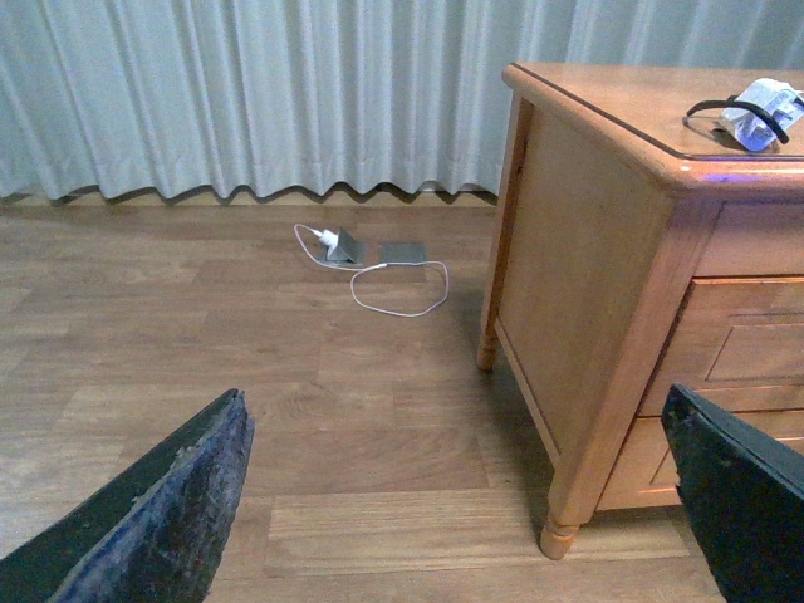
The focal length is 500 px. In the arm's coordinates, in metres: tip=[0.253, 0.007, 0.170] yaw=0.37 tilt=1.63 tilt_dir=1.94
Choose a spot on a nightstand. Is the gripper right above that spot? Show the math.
Nightstand: at (591, 289)
Where the gripper would land: below the image
Gap right in the image ≈ 0.179 m
Gap up in the image ≈ 0.355 m
Image right, in the arm's axes = (cos(yaw), sin(yaw)) = (cos(0.37), sin(0.37)) = (0.932, 0.362)
Image up, in the arm's axes = (-sin(yaw), cos(yaw)) = (-0.362, 0.932)
Move = gap right × image right + gap up × image up = 0.179 × (0.932, 0.362) + 0.355 × (-0.362, 0.932) = (0.038, 0.396) m
New position = tip + move = (0.253, 0.007) + (0.038, 0.396) = (0.291, 0.403) m
Length of the move = √(0.038² + 0.396²) = 0.398 m
Lined up (within 0.02 m)? 0.398 ≥ 0.02, so no
